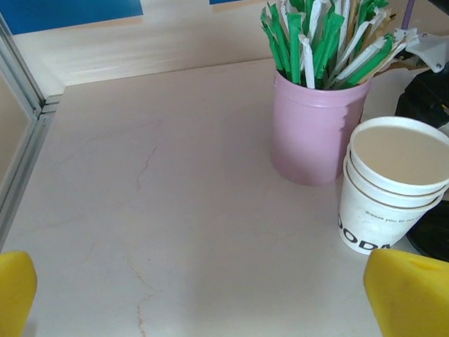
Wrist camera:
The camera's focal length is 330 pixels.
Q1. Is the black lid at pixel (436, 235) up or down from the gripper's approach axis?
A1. Down.

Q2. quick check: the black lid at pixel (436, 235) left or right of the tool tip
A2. Right.

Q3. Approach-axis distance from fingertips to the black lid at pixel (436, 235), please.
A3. 22.1 cm.

